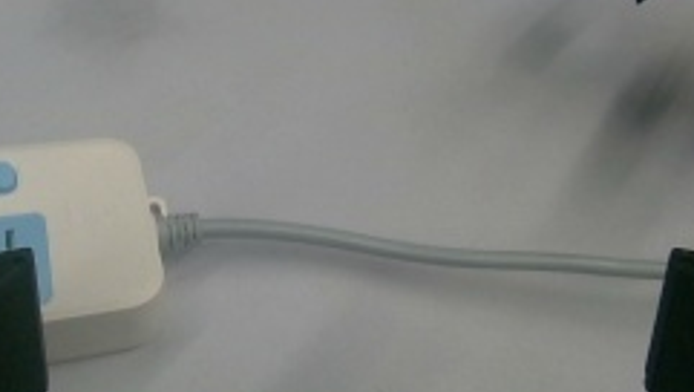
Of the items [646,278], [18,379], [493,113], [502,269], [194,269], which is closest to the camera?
[18,379]

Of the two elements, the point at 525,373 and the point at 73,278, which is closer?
the point at 73,278

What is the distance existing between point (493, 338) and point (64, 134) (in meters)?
0.19

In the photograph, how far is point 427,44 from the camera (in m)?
0.36

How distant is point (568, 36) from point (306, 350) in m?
0.28

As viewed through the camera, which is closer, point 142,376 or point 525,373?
point 142,376

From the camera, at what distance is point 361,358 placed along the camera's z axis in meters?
0.22

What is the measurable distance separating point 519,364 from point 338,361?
0.227 ft

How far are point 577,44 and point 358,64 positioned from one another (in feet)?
0.49

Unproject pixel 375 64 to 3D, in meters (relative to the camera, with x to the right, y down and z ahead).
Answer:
(0.014, -0.068, 0.333)

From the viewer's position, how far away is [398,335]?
0.23m

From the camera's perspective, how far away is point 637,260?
0.904 ft

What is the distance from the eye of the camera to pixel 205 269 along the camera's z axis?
0.741 ft

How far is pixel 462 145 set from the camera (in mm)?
308

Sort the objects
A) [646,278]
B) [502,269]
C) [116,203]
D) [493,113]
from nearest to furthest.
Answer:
[116,203], [502,269], [646,278], [493,113]

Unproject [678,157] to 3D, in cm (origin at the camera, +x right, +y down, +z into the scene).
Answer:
(17.2, -2.0, 34.5)

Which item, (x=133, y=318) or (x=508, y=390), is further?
(x=508, y=390)

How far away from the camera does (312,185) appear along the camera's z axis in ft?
0.88

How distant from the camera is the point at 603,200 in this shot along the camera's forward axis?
12.11 inches

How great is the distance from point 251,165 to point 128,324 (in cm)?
10.0

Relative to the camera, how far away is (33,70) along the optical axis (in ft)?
0.88

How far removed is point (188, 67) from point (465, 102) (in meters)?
0.14

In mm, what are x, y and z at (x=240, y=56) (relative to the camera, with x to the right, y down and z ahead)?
(-54, -69, 311)
